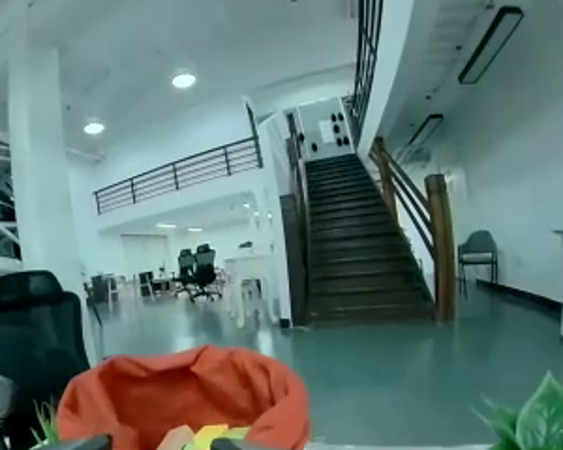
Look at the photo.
Input: Determine whether the staircase at (349, 231) is positioned farther from the camera than the spot at (162, 89).
Output: No
Input: Estimate the camera's range to the spot at (162, 152). A rough figure will do.
Output: 610cm
Input: How far from the camera would you say the spot at (380, 137) is? A rough figure will do.
Output: 435cm
Input: So how far away from us is the spot at (265, 107) in this picture? A rough figure will do.
Output: 629cm
Input: whats closer to the camera the spot at (139, 179) or the spot at (363, 224)
Output: The spot at (363, 224)
Input: Less than 190cm between the lens and the spot at (36, 237)?
Output: Yes
